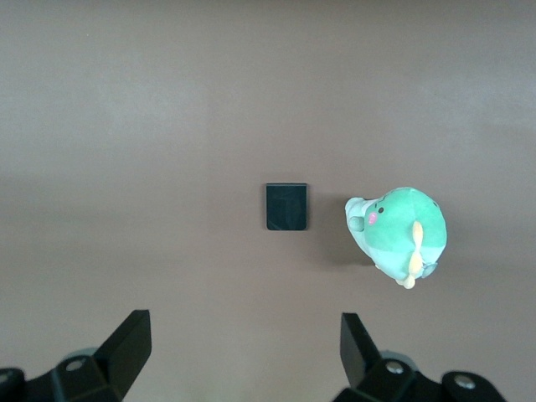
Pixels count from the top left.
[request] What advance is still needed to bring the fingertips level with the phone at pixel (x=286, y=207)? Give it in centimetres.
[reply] About 41.9 centimetres.
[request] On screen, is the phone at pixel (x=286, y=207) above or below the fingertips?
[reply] Above.
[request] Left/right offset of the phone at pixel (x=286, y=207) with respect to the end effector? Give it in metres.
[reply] 0.045 metres right.
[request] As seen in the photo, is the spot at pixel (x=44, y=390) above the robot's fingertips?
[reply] No.
